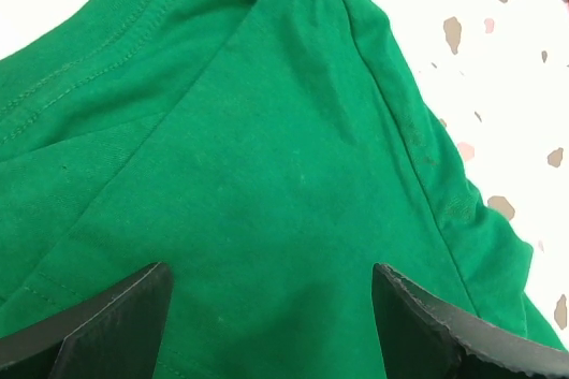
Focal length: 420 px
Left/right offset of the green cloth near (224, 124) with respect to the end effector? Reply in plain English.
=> Lining my fingers up with the green cloth near (224, 124) takes a sideways move of 1.8 cm to the left.
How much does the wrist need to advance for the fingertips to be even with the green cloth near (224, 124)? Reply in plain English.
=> In the gripper's forward direction, the gap from the tips to the green cloth near (224, 124) measures 5.4 cm.
